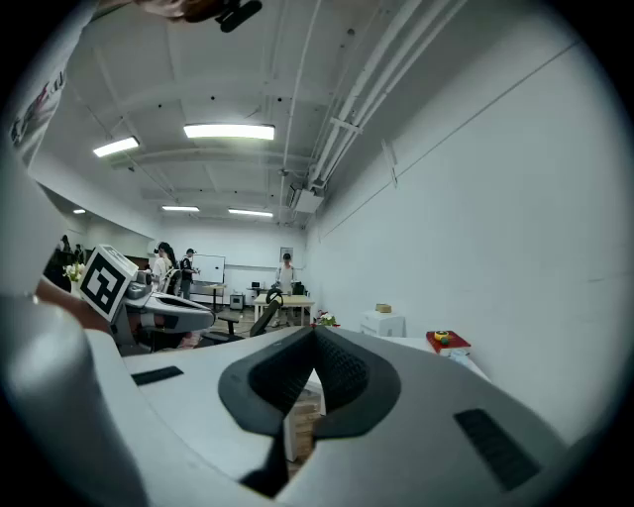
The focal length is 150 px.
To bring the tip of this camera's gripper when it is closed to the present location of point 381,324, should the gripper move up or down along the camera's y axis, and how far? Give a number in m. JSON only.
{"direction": "down", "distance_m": 0.537}

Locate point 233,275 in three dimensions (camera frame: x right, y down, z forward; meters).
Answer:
(-3.124, 0.891, 5.221)

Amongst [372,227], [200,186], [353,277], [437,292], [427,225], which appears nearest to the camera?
[437,292]

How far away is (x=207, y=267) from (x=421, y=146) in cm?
657.7

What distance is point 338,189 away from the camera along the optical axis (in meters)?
3.117

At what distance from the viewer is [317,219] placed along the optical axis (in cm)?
462.5

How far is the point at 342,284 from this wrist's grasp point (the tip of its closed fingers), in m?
2.572

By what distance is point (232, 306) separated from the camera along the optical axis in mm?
4583

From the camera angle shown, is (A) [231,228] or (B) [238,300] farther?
(A) [231,228]

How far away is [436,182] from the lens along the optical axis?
939 mm

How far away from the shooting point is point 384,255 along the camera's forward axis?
1.558 meters

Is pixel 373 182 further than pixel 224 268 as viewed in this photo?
No

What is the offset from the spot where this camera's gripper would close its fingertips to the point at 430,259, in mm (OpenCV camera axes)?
(907, 6, 895)

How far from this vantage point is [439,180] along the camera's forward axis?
2.982ft

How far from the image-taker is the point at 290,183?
3.613 metres

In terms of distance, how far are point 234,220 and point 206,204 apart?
4.142ft

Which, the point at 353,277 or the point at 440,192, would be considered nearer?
the point at 440,192

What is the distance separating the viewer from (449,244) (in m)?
0.849

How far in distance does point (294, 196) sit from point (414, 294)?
3.294 metres

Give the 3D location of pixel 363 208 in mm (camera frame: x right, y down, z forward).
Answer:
(697, -646, 2089)

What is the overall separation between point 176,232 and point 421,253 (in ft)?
24.724

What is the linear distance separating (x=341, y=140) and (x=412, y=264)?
1.774 metres

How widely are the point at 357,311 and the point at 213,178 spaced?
16.108 feet

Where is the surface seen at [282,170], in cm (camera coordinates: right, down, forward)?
(-59.5, -148.4, 248.4)

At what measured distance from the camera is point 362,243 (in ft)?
6.751

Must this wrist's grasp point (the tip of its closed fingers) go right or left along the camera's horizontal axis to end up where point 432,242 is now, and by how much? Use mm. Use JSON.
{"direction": "right", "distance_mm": 917}

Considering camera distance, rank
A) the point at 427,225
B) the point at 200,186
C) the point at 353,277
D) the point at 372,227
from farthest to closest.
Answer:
the point at 200,186 > the point at 353,277 > the point at 372,227 > the point at 427,225
